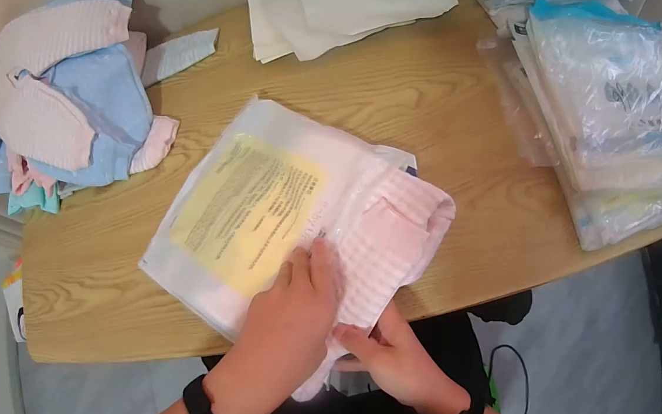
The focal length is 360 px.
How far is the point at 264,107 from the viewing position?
0.462m

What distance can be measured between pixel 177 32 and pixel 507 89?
2.069ft

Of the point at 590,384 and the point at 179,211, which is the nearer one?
the point at 179,211

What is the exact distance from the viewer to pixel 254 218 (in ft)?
1.361

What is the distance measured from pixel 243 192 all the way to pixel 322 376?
232mm

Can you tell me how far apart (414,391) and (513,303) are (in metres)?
0.319

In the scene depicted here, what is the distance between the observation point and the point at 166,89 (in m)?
0.563

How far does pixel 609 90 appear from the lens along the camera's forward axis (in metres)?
0.367

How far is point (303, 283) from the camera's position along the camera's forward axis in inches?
12.53

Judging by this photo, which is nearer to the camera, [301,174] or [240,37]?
[301,174]

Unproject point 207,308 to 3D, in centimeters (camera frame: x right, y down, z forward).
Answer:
(-14.4, 11.8, 39.3)

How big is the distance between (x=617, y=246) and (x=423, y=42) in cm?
38.3

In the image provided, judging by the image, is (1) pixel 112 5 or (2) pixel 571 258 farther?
(1) pixel 112 5

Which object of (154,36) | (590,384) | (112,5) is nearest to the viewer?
(112,5)

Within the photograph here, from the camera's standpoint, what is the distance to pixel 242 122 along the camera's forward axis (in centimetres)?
46.5

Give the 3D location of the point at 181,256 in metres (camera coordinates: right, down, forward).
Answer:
(-0.185, 0.060, 0.416)

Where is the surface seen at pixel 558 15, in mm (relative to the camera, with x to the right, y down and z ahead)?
(322, -274, 381)

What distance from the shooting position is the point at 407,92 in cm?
45.8

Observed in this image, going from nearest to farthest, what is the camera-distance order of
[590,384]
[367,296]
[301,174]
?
[367,296] → [301,174] → [590,384]

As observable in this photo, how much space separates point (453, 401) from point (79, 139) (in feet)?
1.924

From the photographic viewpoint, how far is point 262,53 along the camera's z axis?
50.3 cm

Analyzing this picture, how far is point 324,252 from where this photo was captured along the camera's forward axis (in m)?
0.358

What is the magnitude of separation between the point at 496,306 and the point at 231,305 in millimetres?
405
